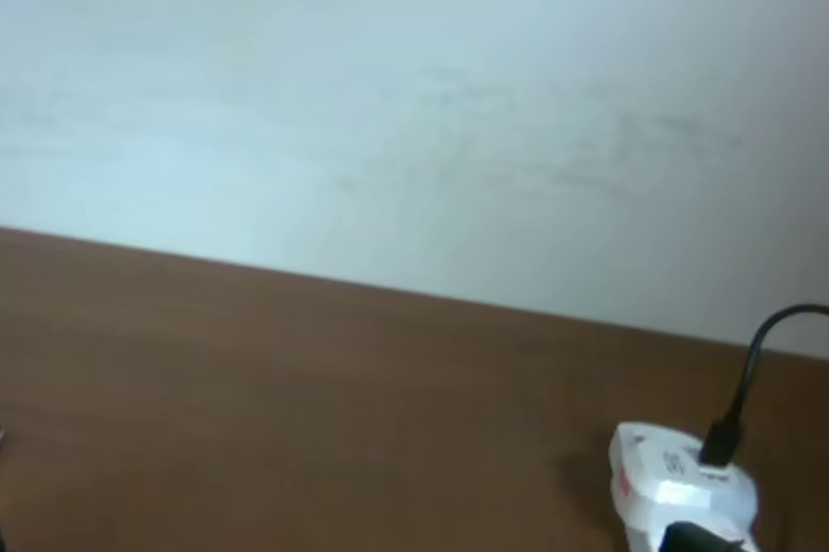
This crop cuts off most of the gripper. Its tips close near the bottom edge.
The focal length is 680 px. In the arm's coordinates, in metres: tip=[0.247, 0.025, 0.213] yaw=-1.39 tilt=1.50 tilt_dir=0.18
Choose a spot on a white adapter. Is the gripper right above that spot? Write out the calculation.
White adapter: pixel (667, 490)
Where the gripper would land: below the picture
Offset right in the picture ≈ 0.191 m
Offset up in the picture ≈ 0.205 m
Picture right, in the arm's axes = (cos(yaw), sin(yaw)) = (cos(-1.39), sin(-1.39)) = (0.180, -0.984)
Picture up, in the arm's axes = (-sin(yaw), cos(yaw)) = (0.984, 0.180)
Move = offset right × picture right + offset up × picture up = 0.191 × (0.180, -0.984) + 0.205 × (0.984, 0.180) = (0.236, -0.151) m
New position = tip + move = (0.247, 0.025) + (0.236, -0.151) = (0.483, -0.126) m
Length of the move = √(0.236² + (-0.151)²) = 0.280 m
Lined up (within 0.02 m)? 0.280 ≥ 0.02, so no
